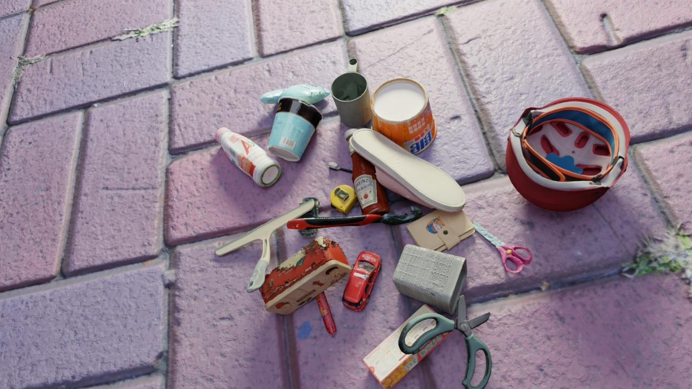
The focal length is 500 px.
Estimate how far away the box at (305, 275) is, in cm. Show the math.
Edges: (264, 305), (343, 252)
Actual size ≈ 18.1 cm
Apparent size = √((343 − 264)² + (305 − 252)²) = 95 px
Distance = focal length × actual size ÷ apparent size = 500 × 18.1 ÷ 95 = 95.3 cm
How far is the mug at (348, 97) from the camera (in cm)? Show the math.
Edges: (349, 61), (370, 120)
Actual size ≈ 14.4 cm
Apparent size = √((370 − 349)² + (120 − 61)²) = 63 px
Distance = focal length × actual size ÷ apparent size = 500 × 14.4 ÷ 63 = 114.3 cm
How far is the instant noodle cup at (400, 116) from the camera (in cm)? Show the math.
Edges: (412, 79), (412, 153)
Actual size ≈ 16.2 cm
Apparent size = 153 − 79 = 74 px
Distance = focal length × actual size ÷ apparent size = 500 × 16.2 ÷ 74 = 109.5 cm
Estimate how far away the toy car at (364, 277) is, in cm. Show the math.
Edges: (372, 252), (351, 309)
Actual size ≈ 11.9 cm
Apparent size = √((372 − 351)² + (309 − 252)²) = 61 px
Distance = focal length × actual size ÷ apparent size = 500 × 11.9 ÷ 61 = 97.5 cm
